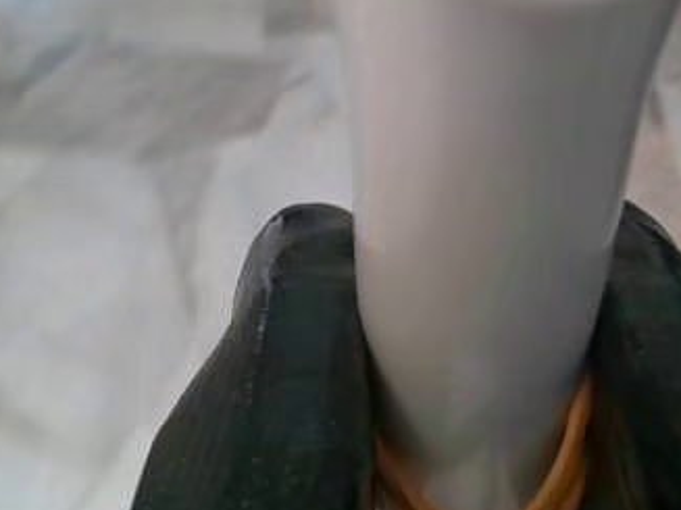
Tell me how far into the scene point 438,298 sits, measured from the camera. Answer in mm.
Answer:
approximately 62 millimeters
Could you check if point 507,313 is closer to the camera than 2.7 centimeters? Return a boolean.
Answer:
false
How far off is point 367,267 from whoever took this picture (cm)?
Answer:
approximately 6.5 centimeters
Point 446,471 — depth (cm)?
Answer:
approximately 7.3 centimeters
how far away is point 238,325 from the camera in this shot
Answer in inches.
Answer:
approximately 2.9 inches
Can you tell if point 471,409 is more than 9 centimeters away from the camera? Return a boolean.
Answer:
false
